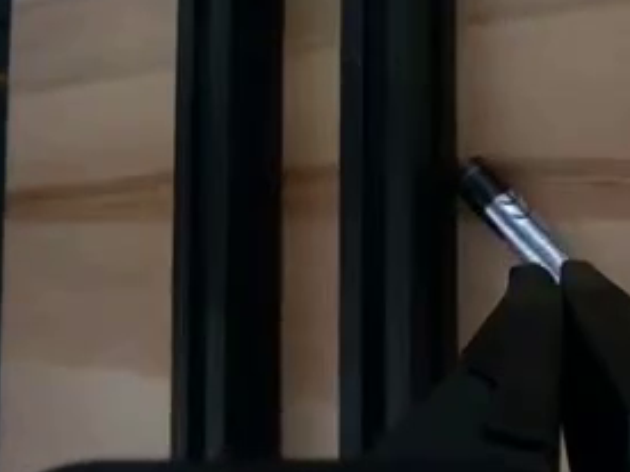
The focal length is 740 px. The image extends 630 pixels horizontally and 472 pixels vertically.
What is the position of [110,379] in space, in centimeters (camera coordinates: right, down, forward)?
(-6.2, 4.5, 25.6)

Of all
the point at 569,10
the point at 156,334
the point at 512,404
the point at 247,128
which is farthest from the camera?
the point at 156,334

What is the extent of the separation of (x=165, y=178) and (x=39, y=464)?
0.367 ft

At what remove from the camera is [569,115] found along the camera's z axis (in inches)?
6.06

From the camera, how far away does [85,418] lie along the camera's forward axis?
0.866 ft

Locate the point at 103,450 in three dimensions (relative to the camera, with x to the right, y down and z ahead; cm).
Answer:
(-6.4, 6.7, 25.8)

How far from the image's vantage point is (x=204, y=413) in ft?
0.66

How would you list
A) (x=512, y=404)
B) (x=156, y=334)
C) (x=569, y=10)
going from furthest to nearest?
(x=156, y=334)
(x=569, y=10)
(x=512, y=404)

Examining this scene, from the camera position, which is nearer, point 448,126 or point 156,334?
point 448,126

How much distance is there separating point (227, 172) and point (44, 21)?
12.6 cm

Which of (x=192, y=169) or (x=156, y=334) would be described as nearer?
(x=192, y=169)

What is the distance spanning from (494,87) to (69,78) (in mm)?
163

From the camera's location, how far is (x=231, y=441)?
0.20 metres

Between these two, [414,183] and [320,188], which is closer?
[414,183]

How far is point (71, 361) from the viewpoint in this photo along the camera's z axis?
0.27 metres

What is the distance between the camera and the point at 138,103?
24.7 cm

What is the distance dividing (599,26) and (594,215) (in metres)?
0.04

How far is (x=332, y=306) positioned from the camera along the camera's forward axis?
0.20 metres

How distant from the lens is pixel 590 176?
0.496 ft

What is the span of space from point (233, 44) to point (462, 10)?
0.06 metres

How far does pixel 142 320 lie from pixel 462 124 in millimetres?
125

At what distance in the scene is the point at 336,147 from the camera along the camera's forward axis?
7.71 inches

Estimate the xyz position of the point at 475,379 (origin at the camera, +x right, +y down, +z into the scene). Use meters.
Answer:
(0.015, 0.014, 0.070)
